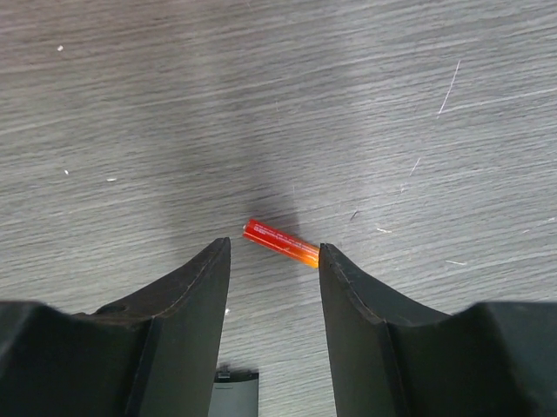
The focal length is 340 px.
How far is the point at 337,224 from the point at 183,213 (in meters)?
0.08

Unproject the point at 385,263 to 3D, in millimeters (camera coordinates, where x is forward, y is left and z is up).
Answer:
(188, -58, -31)

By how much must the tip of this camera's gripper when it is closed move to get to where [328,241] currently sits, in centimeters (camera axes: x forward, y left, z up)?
(3.3, -2.9, 0.0)

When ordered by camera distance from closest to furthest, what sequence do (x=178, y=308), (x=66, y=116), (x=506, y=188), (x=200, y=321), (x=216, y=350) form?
(x=178, y=308) < (x=200, y=321) < (x=216, y=350) < (x=66, y=116) < (x=506, y=188)

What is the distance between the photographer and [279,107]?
0.556 ft

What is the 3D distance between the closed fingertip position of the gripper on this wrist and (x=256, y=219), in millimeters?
32

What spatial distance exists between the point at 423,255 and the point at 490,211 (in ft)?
0.15

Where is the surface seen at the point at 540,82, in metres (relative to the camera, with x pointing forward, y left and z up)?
(0.179, -0.138, 0.067)

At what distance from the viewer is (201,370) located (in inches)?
3.87

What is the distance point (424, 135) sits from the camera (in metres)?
0.18

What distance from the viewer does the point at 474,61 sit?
0.571 ft

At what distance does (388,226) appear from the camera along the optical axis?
184mm

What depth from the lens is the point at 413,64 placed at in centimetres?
17.2

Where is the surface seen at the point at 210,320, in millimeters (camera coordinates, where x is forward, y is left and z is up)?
(109, 22, -36)

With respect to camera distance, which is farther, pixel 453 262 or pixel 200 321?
pixel 453 262

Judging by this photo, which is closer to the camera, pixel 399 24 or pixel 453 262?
pixel 399 24

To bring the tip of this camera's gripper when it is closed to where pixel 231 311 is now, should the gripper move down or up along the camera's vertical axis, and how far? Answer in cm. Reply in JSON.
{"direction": "down", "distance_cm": 3.8}

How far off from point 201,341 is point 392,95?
0.480ft

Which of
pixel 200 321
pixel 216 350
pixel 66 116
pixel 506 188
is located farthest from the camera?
pixel 506 188

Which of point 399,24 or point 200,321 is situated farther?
point 399,24

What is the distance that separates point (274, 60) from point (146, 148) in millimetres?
76

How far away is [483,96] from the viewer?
177mm

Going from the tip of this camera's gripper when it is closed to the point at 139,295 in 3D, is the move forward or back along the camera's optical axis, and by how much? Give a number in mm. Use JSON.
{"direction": "back", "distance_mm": 64}

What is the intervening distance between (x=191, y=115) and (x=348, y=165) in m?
0.08

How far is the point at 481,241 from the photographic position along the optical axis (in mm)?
190

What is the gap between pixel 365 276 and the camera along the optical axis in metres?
0.10
